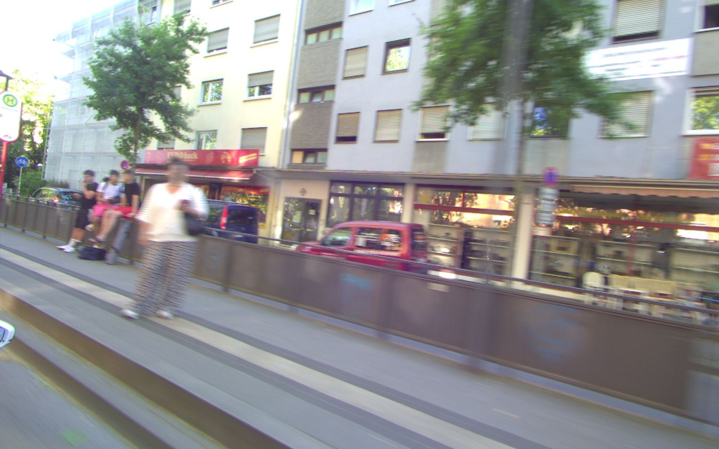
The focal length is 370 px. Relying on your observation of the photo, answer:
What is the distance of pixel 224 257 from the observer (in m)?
5.94

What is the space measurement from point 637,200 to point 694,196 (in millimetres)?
1799

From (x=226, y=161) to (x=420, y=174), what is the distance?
36.3ft

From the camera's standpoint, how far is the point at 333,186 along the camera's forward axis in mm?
16537

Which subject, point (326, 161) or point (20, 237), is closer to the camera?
point (20, 237)

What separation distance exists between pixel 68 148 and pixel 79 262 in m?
27.6

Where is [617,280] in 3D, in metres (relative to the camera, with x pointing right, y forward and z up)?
(7.46, 10.76, -1.30)

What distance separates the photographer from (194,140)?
21718 millimetres

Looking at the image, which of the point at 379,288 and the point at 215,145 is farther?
the point at 215,145

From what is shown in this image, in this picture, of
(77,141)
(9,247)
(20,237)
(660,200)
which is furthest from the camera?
(77,141)

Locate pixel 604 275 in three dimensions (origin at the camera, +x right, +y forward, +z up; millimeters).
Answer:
(7349, 11149, -1203)

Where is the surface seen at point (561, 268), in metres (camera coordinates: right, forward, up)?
(6.58, 12.13, -1.07)

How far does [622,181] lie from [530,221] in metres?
2.95

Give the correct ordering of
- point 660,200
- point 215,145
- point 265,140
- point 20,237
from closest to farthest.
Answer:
point 20,237
point 660,200
point 265,140
point 215,145

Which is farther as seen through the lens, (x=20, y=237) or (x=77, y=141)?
(x=77, y=141)

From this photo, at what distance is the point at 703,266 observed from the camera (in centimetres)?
1013

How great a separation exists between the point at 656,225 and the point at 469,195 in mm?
6300

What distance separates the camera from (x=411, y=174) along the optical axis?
41.5ft

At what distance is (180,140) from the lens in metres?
19.2

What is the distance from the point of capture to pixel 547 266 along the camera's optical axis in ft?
40.2

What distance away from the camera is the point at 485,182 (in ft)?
39.8

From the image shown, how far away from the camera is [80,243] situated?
8.00 metres

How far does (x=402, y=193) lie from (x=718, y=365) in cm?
1038
